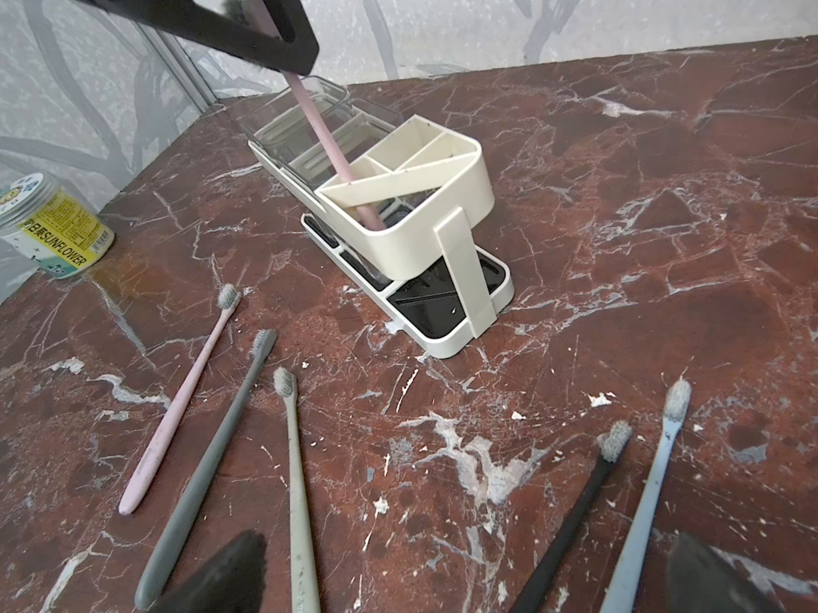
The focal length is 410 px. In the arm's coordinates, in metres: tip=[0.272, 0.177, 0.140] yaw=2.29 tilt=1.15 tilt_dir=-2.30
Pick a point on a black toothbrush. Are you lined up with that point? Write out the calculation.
Black toothbrush: pixel (553, 548)
Going straight down, the gripper lands at: (535, 608)
Error right in the picture ≈ 0.012 m
Error up in the picture ≈ 0.023 m
Picture right, in the arm's axes = (cos(yaw), sin(yaw)) = (cos(2.29), sin(2.29)) = (-0.659, 0.752)
Picture up, in the arm's axes = (-sin(yaw), cos(yaw)) = (-0.752, -0.659)
Move = error right * picture right + error up * picture up = 0.012 * (-0.659, 0.752) + 0.023 * (-0.752, -0.659) = (-0.025, -0.006) m
New position = tip + move = (0.272, 0.177) + (-0.025, -0.006) = (0.247, 0.171) m
Length of the move = sqrt((-0.025)^2 + (-0.006)^2) = 0.026 m
Lined up (within 0.02 m)? 0.026 >= 0.02, so no
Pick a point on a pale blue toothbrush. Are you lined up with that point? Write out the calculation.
Pale blue toothbrush: pixel (641, 516)
Going straight down, the gripper lands at: (535, 608)
Error right in the picture ≈ 0.057 m
Error up in the picture ≈ 0.034 m
Picture right, in the arm's axes = (cos(yaw), sin(yaw)) = (cos(2.29), sin(2.29)) = (-0.659, 0.752)
Picture up, in the arm's axes = (-sin(yaw), cos(yaw)) = (-0.752, -0.659)
Move = error right * picture right + error up * picture up = 0.057 * (-0.659, 0.752) + 0.034 * (-0.752, -0.659) = (-0.063, 0.020) m
New position = tip + move = (0.272, 0.177) + (-0.063, 0.020) = (0.209, 0.197) m
Length of the move = sqrt((-0.063)^2 + 0.020^2) = 0.066 m
Lined up (within 0.02 m)? 0.066 >= 0.02, so no
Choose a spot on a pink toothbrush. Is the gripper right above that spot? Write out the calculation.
Pink toothbrush: pixel (329, 141)
Going straight down, the gripper lands at: (535, 608)
Error right in the picture ≈ -0.075 m
Error up in the picture ≈ 0.188 m
Picture right, in the arm's axes = (cos(yaw), sin(yaw)) = (cos(2.29), sin(2.29)) = (-0.659, 0.752)
Picture up, in the arm's axes = (-sin(yaw), cos(yaw)) = (-0.752, -0.659)
Move = error right * picture right + error up * picture up = -0.075 * (-0.659, 0.752) + 0.188 * (-0.752, -0.659) = (-0.092, -0.180) m
New position = tip + move = (0.272, 0.177) + (-0.092, -0.180) = (0.180, -0.003) m
Length of the move = sqrt((-0.092)^2 + (-0.180)^2) = 0.202 m
Lined up (within 0.02 m)? 0.202 >= 0.02, so no
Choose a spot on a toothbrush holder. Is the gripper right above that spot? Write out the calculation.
Toothbrush holder: pixel (460, 186)
Going straight down, the gripper lands at: (535, 608)
Error right in the picture ≈ -0.009 m
Error up in the picture ≈ 0.166 m
Picture right, in the arm's axes = (cos(yaw), sin(yaw)) = (cos(2.29), sin(2.29)) = (-0.659, 0.752)
Picture up, in the arm's axes = (-sin(yaw), cos(yaw)) = (-0.752, -0.659)
Move = error right * picture right + error up * picture up = -0.009 * (-0.659, 0.752) + 0.166 * (-0.752, -0.659) = (-0.119, -0.116) m
New position = tip + move = (0.272, 0.177) + (-0.119, -0.116) = (0.153, 0.061) m
Length of the move = sqrt((-0.119)^2 + (-0.116)^2) = 0.166 m
Lined up (within 0.02 m)? 0.166 >= 0.02, so no
